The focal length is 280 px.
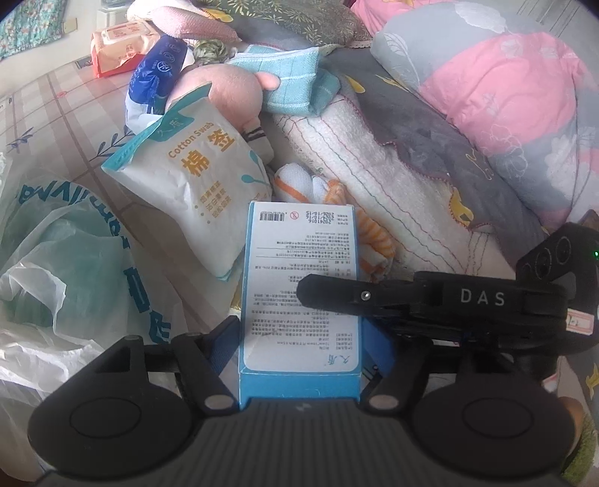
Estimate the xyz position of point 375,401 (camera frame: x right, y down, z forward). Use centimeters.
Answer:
(1.8, 3.5, 6.1)

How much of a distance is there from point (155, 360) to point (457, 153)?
453 mm

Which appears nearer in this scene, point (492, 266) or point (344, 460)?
point (344, 460)

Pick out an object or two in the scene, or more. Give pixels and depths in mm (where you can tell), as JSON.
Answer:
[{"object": "wipes pack", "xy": [119, 41]}, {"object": "pink plush toy", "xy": [224, 89], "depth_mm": 205}, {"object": "teal towel", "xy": [292, 86], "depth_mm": 226}, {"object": "cotton swab bag", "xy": [198, 180], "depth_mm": 165}, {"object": "pink-grey duvet", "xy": [505, 93], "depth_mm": 293}, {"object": "blue pack", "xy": [157, 75], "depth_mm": 186}]

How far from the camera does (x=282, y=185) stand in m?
0.234

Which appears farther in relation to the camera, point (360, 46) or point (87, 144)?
point (360, 46)

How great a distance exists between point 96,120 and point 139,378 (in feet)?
1.103

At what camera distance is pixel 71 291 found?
0.322 ft

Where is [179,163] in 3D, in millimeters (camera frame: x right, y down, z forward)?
(-77, -59, 157)

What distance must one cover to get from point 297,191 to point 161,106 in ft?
0.507

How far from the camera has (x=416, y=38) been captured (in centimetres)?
34.3

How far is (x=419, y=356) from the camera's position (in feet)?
0.266

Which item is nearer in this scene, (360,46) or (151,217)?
(151,217)

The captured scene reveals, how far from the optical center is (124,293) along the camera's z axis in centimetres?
13.6

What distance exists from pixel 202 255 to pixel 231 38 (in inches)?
10.43

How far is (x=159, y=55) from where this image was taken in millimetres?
192

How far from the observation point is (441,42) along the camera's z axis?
0.317 m

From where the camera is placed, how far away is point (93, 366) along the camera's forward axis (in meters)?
0.067
